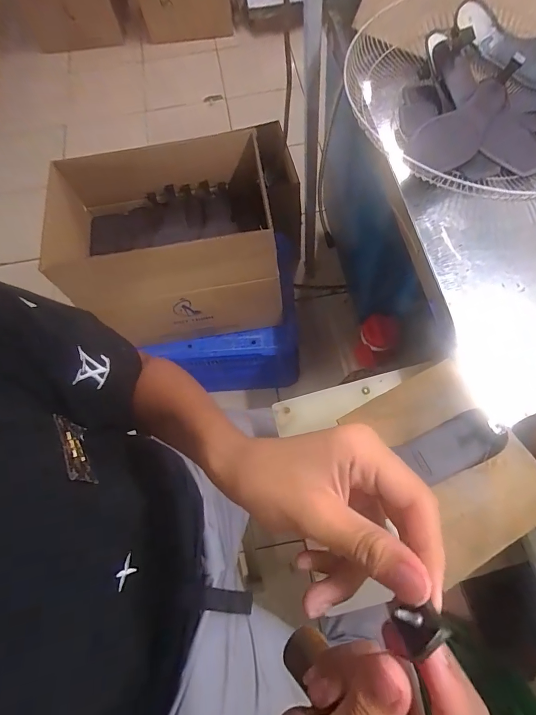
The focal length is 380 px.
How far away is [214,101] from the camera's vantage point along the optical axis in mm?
1835

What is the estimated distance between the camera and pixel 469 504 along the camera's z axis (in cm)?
36.4

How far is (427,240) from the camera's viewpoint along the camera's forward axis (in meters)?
0.53

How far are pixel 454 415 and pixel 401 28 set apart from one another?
2.195 feet

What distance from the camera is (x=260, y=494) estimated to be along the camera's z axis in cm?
20.8

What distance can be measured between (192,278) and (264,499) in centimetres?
67.1

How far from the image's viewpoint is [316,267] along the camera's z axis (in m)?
1.40

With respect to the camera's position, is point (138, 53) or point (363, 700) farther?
point (138, 53)

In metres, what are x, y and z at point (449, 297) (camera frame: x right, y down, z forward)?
(0.237, -0.078, 0.490)

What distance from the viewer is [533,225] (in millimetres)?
523

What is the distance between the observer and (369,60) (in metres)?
0.66

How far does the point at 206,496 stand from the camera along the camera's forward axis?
0.53 m

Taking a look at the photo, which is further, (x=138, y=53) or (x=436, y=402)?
(x=138, y=53)

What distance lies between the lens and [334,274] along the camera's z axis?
4.537ft

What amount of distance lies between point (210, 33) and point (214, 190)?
175.8cm

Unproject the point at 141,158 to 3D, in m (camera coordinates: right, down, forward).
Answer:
(-0.283, -0.447, 0.862)

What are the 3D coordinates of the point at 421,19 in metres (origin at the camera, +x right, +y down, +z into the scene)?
(0.261, -0.573, 0.634)

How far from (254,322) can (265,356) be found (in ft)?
0.34

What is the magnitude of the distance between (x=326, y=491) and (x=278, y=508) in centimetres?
2.8

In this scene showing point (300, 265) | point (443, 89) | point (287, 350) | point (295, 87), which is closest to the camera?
point (443, 89)

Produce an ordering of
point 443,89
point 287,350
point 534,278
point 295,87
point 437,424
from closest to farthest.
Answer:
point 437,424 < point 534,278 < point 443,89 < point 287,350 < point 295,87

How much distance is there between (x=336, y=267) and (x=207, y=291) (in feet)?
2.18

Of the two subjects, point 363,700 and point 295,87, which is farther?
point 295,87
